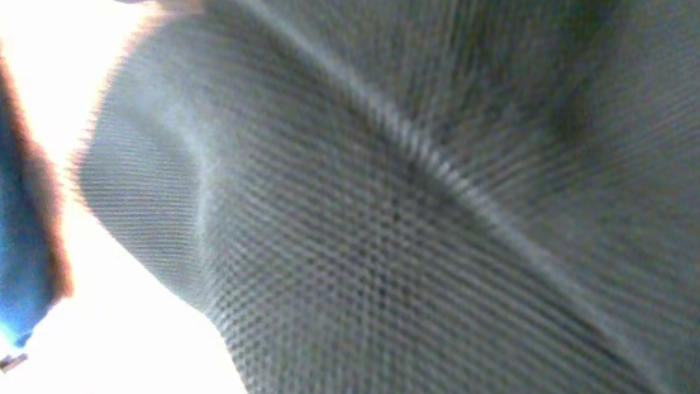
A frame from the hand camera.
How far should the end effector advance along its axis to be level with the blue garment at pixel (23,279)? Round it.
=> Something like 7 in.
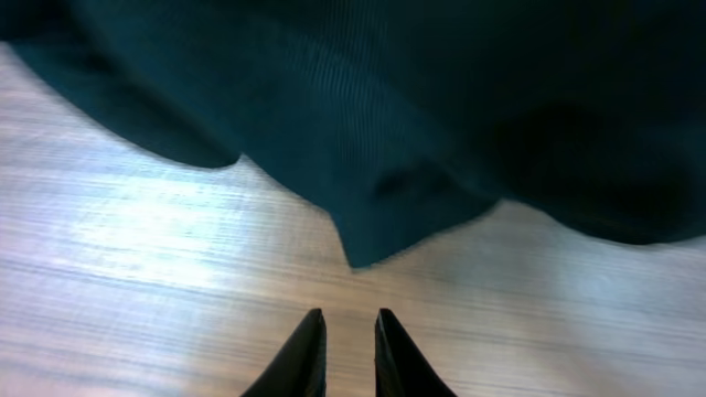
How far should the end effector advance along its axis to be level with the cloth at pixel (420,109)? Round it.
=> Something like 3 in.
